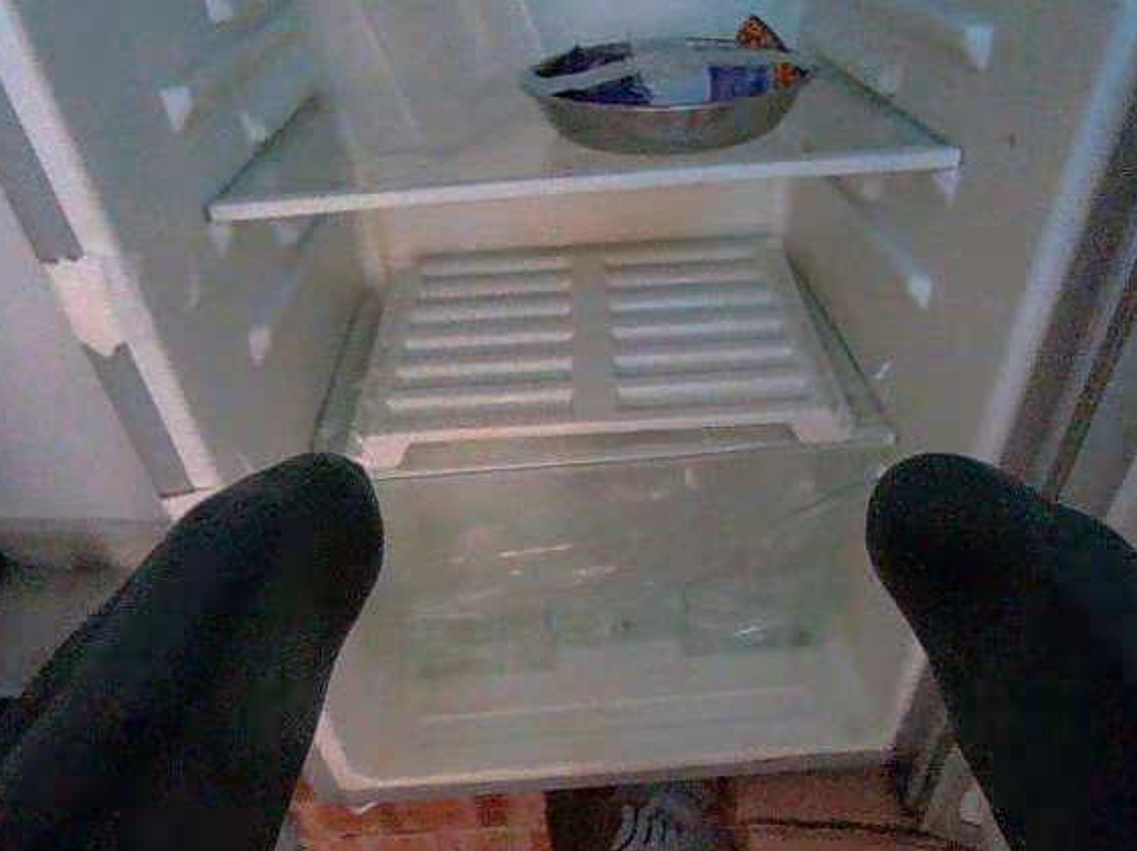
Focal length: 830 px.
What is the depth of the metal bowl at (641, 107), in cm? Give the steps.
Physical span ≈ 12.6 cm
Edges: (536, 103), (784, 113)
Span in pixels = √((784 − 536)² + (113 − 103)²) = 248 px
Depth = focal length × physical span ÷ span in pixels = 830 × 12.6 ÷ 248 = 42.2 cm
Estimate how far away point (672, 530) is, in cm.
57.7
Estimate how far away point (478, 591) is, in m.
0.621
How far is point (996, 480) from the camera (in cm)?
9.1
